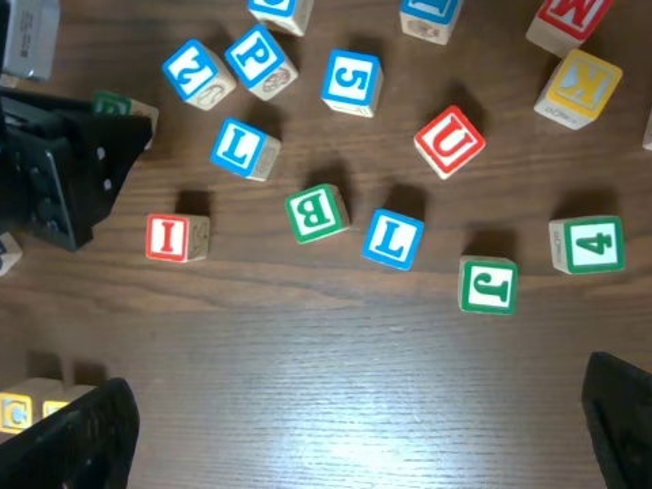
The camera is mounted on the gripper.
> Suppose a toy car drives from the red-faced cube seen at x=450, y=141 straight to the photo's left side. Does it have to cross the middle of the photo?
Yes
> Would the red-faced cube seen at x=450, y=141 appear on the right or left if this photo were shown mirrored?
Left
